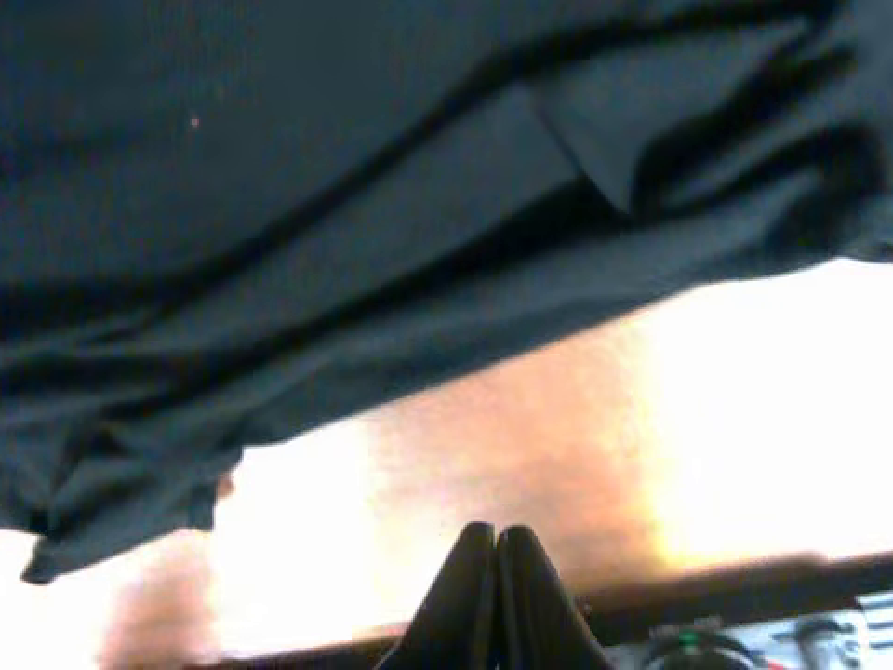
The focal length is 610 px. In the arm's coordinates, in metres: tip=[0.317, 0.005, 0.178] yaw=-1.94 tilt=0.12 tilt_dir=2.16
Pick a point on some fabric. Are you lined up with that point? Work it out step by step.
Fabric: at (371, 224)
Going straight down, the gripper lands at: (526, 203)
Error right in the image ≈ -0.067 m
Error up in the image ≈ -0.012 m
Image right, in the arm's axes = (cos(yaw), sin(yaw)) = (cos(-1.94), sin(-1.94)) = (-0.361, -0.933)
Image up, in the arm's axes = (-sin(yaw), cos(yaw)) = (0.933, -0.361)
Move = error right * image right + error up * image up = -0.067 * (-0.361, -0.933) + (-0.012) * (0.933, -0.361) = (0.013, 0.067) m
New position = tip + move = (0.317, 0.005) + (0.013, 0.067) = (0.330, 0.072) m
Distance to move = sqrt(0.013^2 + 0.067^2) = 0.068 m
Lined up (within 0.02 m)? 0.068 >= 0.02, so no
